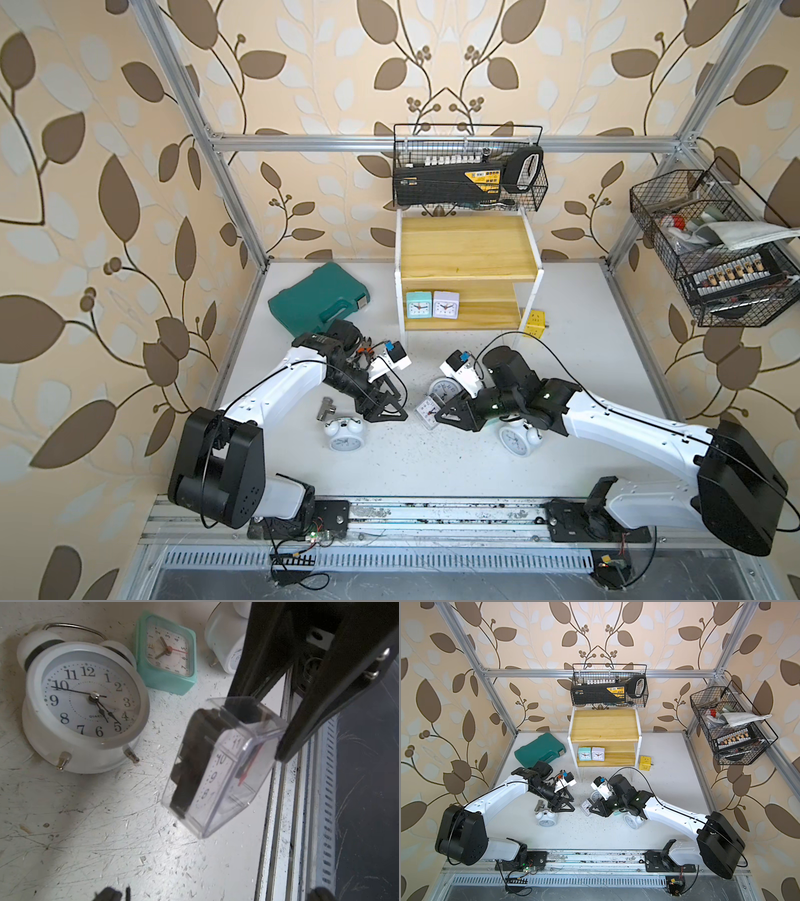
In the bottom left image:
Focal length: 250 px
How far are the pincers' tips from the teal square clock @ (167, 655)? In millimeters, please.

The teal square clock @ (167, 655) is 219 mm away.

